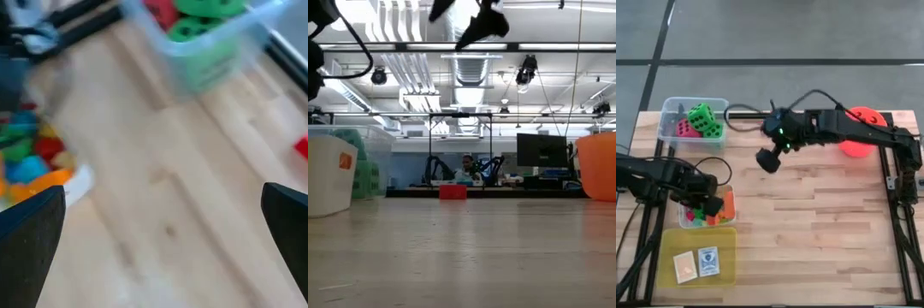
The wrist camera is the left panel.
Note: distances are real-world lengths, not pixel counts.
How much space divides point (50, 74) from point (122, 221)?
290mm

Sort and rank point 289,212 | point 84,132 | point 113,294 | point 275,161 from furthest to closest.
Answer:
point 84,132
point 275,161
point 113,294
point 289,212

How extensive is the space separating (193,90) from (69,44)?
0.245 meters

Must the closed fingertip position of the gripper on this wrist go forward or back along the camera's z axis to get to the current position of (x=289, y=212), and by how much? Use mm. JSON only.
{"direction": "back", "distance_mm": 18}

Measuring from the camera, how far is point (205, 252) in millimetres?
363

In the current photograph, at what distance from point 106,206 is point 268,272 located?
22.7 cm

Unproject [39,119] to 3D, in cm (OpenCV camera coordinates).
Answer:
(-17.1, -5.2, 40.6)

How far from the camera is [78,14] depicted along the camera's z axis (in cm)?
51.0

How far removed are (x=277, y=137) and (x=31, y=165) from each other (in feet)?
1.133

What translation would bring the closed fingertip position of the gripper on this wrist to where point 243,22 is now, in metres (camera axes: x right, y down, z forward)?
(0.090, -0.159, 0.191)

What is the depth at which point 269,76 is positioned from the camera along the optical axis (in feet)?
1.453

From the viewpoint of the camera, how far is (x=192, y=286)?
35.1cm

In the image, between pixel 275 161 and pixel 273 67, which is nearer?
pixel 275 161

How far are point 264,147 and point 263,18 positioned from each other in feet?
0.572

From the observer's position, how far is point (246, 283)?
13.65 inches

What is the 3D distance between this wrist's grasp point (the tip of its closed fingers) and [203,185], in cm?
29.2

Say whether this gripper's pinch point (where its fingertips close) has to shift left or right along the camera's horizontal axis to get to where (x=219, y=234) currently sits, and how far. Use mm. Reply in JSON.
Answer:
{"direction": "right", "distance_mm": 79}

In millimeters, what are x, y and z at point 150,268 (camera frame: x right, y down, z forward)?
(-4, 149, 362)

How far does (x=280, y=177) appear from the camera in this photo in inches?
15.26

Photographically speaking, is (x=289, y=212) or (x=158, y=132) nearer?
(x=289, y=212)

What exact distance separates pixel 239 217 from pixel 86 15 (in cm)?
44.5

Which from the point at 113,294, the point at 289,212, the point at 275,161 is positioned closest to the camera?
the point at 289,212

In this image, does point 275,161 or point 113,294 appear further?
point 275,161

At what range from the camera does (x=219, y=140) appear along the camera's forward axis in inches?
16.30

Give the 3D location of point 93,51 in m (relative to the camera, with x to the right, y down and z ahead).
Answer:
(-0.109, -0.184, 0.495)

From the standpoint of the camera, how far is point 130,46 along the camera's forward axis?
490 mm

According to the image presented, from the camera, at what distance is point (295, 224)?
8.9 centimetres
